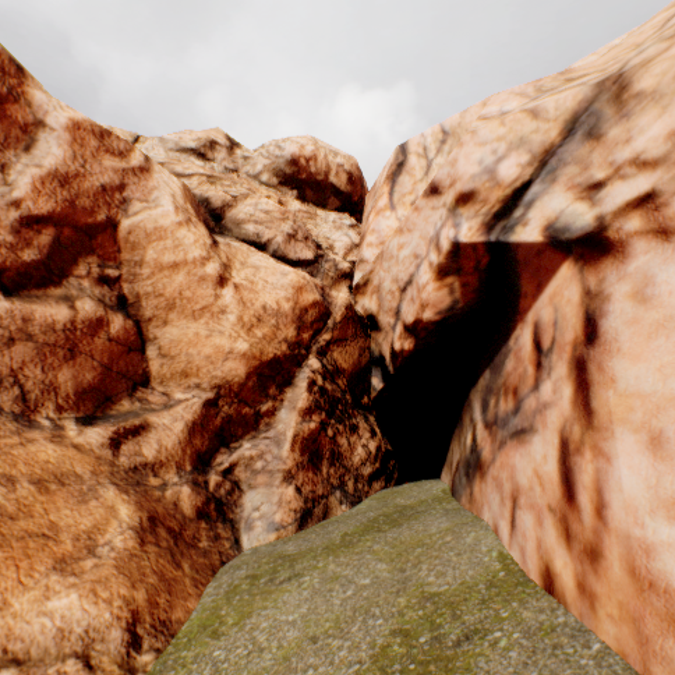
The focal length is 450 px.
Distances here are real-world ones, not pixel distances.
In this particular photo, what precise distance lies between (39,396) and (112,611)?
3280 mm

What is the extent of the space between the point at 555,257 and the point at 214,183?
8.39 m

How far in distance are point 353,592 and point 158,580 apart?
2.78 meters

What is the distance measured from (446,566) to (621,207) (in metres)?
4.94

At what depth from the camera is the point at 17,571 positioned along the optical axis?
5003 mm

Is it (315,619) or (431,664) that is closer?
(431,664)

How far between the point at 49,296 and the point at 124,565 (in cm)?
422

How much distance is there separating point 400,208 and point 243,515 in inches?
301

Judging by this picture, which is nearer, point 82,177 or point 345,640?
point 345,640

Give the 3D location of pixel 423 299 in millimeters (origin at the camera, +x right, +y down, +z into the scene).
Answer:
(1642, -712, 8451)

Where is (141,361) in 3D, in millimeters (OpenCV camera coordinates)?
(-3563, 466, 8314)

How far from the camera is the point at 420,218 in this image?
881 centimetres

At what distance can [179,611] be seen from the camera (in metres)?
6.25

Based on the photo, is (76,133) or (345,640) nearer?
(345,640)

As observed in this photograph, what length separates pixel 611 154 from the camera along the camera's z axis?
519cm

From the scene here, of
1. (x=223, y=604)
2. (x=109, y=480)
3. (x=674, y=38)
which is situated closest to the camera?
(x=674, y=38)

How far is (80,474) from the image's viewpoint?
6.54 meters

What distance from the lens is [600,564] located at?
12.9 ft

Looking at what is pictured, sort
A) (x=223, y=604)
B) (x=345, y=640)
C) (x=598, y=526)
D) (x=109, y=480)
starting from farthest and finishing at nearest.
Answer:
(x=109, y=480) → (x=223, y=604) → (x=345, y=640) → (x=598, y=526)

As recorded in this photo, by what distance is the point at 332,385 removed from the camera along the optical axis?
33.1 feet

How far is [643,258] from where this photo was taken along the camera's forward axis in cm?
419

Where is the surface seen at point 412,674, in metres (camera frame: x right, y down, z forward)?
(0.73, 3.27, 4.14)

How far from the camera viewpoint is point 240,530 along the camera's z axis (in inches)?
335
